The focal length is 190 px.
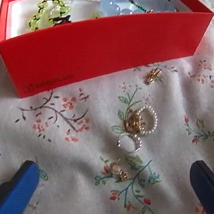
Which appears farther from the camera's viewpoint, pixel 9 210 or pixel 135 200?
pixel 135 200

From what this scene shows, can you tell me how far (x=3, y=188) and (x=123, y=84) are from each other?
0.115m

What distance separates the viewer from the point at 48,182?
4.33 inches

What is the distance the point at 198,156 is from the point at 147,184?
4.7 cm

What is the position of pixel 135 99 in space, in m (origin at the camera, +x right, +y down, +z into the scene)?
(0.022, -0.006, 0.146)

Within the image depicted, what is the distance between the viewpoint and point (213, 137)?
0.134m

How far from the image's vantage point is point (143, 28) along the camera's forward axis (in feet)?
0.414

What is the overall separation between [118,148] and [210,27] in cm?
20.8

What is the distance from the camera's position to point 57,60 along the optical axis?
122mm

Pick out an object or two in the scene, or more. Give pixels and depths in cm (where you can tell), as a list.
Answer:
- yellow-green bracelet (48,13)
- small gold earring (117,170): 11.8 cm
- red box (108,48): 13.1 cm
- gold charm (152,76): 15.8 cm

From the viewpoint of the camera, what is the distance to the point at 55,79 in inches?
5.37

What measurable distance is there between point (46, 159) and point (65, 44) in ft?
0.251

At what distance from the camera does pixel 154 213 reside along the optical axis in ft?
0.340

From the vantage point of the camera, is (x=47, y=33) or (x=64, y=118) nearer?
(x=47, y=33)

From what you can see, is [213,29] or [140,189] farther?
[213,29]

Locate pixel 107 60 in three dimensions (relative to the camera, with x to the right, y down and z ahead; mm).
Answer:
(0, -36, 142)

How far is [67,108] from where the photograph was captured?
0.136m

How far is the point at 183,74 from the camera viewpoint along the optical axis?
0.163 m
